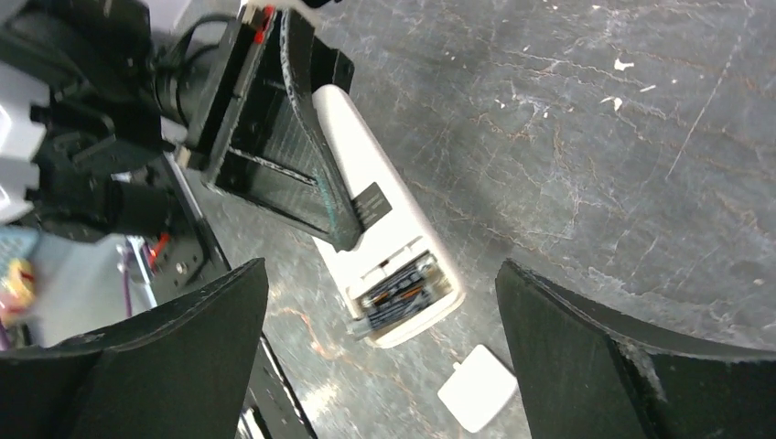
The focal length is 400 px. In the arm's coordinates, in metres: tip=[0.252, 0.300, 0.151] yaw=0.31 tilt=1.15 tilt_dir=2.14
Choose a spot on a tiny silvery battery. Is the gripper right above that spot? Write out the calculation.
Tiny silvery battery: at (394, 274)
Where the gripper would land: (416, 270)
Offset right in the picture ≈ -0.010 m
Offset up in the picture ≈ -0.002 m
Picture right, in the arm's axes = (cos(yaw), sin(yaw)) = (cos(0.31), sin(0.31)) = (0.952, 0.305)
Picture up, in the arm's axes = (-sin(yaw), cos(yaw)) = (-0.305, 0.952)
Move = offset right × picture right + offset up × picture up = -0.010 × (0.952, 0.305) + (-0.002) × (-0.305, 0.952) = (-0.009, -0.005) m
Goal = tip + move = (0.252, 0.300) + (-0.009, -0.005) = (0.243, 0.295) m
Distance to move = √((-0.009)² + (-0.005)²) = 0.010 m
Lined up (within 0.02 m)? 0.010 < 0.02, so yes
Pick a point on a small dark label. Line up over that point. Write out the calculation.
Small dark label: at (370, 203)
Where the gripper would land: (416, 270)
Offset right in the picture ≈ -0.021 m
Offset up in the picture ≈ 0.031 m
Picture right, in the arm's axes = (cos(yaw), sin(yaw)) = (cos(0.31), sin(0.31)) = (0.952, 0.305)
Picture up, in the arm's axes = (-sin(yaw), cos(yaw)) = (-0.305, 0.952)
Move = offset right × picture right + offset up × picture up = -0.021 × (0.952, 0.305) + 0.031 × (-0.305, 0.952) = (-0.029, 0.023) m
Goal = tip + move = (0.252, 0.300) + (-0.029, 0.023) = (0.223, 0.323) m
Distance to move = √((-0.029)² + 0.023²) = 0.037 m
Lined up to begin with (within 0.02 m)? 0.037 ≥ 0.02, so no
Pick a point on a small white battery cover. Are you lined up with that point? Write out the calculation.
Small white battery cover: at (475, 393)
Where the gripper would land: (416, 270)
Offset right in the picture ≈ -0.009 m, ignoring height (the point only appears right of the landing spot because of the viewpoint)
Offset up in the picture ≈ -0.075 m
Picture right, in the arm's axes = (cos(yaw), sin(yaw)) = (cos(0.31), sin(0.31)) = (0.952, 0.305)
Picture up, in the arm's axes = (-sin(yaw), cos(yaw)) = (-0.305, 0.952)
Move = offset right × picture right + offset up × picture up = -0.009 × (0.952, 0.305) + (-0.075) × (-0.305, 0.952) = (0.014, -0.074) m
Goal = tip + move = (0.252, 0.300) + (0.014, -0.074) = (0.266, 0.226) m
Distance to move = √(0.014² + (-0.074)²) = 0.075 m
Lined up (within 0.02 m)? 0.075 ≥ 0.02, so no
